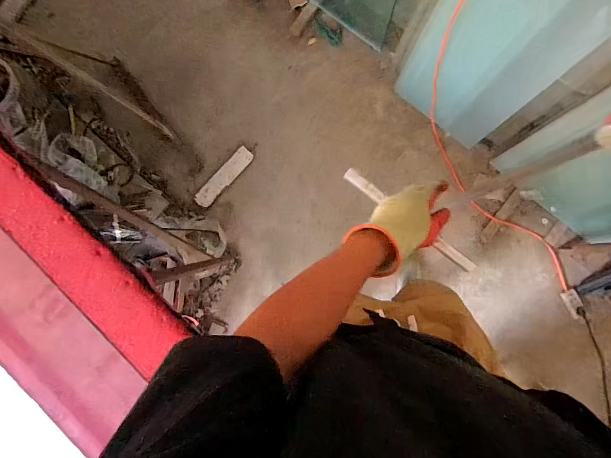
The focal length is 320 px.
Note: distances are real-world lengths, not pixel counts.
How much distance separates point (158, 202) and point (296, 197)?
617mm

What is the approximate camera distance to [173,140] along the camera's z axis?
1.544 m

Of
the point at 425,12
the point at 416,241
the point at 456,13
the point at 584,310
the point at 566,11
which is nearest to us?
the point at 416,241

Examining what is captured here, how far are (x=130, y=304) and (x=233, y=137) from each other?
1.052 m

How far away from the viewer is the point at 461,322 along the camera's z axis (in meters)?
0.655

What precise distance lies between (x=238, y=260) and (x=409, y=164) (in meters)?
0.916

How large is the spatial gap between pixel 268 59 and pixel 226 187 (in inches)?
26.96

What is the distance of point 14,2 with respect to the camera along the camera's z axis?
154.1 centimetres

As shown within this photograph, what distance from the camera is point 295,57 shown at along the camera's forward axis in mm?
1587

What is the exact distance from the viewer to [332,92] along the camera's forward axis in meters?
1.560

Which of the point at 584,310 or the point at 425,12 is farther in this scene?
the point at 584,310

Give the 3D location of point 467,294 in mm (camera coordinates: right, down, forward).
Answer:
(719, 291, 1445)

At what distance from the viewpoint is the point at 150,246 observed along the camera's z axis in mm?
1378

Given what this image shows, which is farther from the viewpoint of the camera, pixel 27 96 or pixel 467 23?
pixel 27 96

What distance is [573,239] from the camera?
53.49 inches

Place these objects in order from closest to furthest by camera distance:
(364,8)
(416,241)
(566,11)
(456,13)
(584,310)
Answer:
(416,241), (566,11), (456,13), (584,310), (364,8)

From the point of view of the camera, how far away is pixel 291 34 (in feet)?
5.185

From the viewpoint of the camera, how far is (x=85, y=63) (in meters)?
1.467

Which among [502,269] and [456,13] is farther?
[502,269]

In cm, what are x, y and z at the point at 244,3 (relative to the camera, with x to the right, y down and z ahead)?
(-31.2, -115.6, 160.8)

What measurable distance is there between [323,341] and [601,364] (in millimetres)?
1623

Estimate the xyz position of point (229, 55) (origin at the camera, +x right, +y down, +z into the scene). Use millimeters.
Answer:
(-386, -884, 1610)

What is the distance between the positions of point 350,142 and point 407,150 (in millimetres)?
263
